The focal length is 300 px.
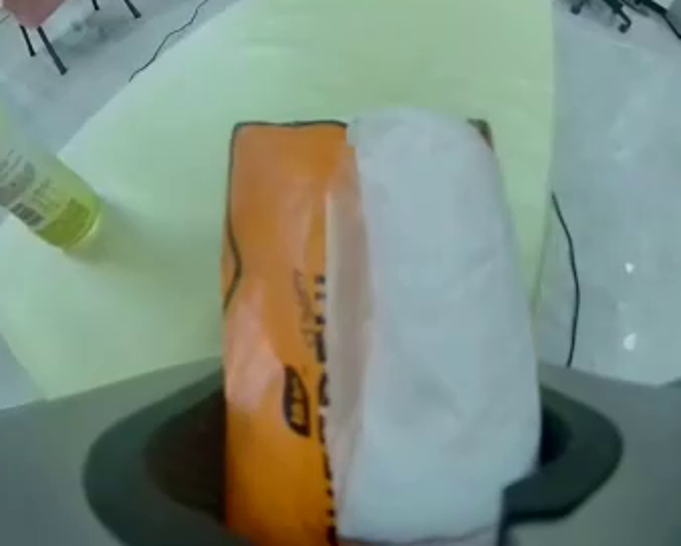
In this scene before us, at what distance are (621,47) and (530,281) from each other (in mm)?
2068

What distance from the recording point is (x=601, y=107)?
0.846 m

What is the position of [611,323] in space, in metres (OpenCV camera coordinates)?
(0.684, 0.166, 0.630)

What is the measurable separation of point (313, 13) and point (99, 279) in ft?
1.374

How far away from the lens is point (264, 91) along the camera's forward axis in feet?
0.916

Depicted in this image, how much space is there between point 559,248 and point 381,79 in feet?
2.240

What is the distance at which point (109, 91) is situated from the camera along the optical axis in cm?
87.6

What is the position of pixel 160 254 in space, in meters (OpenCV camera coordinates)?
(-0.146, -0.010, 0.229)

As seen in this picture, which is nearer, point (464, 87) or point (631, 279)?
point (464, 87)

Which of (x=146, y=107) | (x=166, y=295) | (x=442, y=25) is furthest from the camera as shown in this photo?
(x=442, y=25)

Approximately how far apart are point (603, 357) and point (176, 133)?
3.110ft

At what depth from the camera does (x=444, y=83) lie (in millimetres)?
281

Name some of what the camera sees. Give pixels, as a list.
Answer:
- orange-and-white packet (369, 331)

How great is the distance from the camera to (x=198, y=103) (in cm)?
27.6

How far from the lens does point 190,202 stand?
0.242 meters

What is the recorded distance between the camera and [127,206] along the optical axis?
0.241 metres

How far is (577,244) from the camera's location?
0.692m

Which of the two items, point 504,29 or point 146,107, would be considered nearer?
point 146,107
